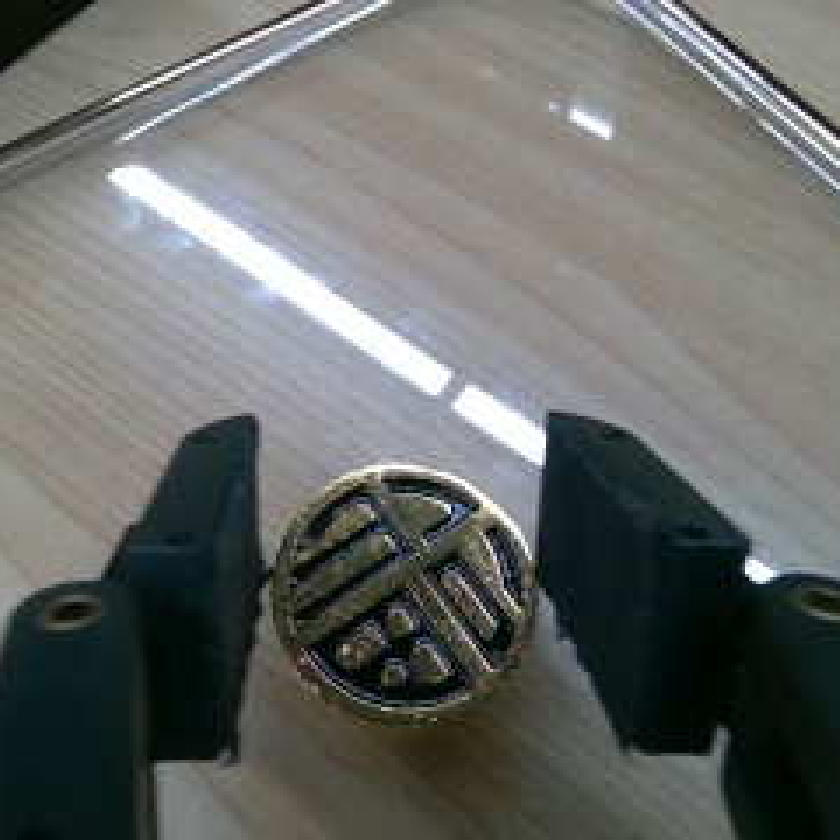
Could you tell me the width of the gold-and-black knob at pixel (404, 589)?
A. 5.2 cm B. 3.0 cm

B

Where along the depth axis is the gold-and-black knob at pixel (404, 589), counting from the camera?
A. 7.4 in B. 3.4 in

B

